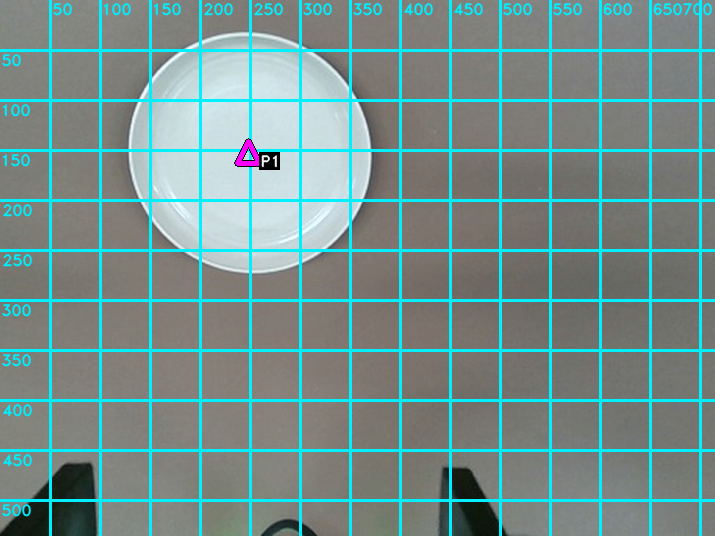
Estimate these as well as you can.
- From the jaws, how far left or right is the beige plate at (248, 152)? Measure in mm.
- Left: 40 millimetres.
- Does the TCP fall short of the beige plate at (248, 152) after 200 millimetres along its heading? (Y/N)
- Y.
